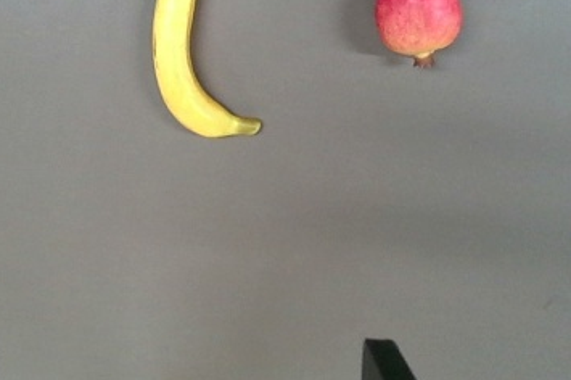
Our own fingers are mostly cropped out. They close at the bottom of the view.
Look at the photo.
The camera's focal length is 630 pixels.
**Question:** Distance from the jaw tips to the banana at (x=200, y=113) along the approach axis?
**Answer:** Approx. 17.5 in.

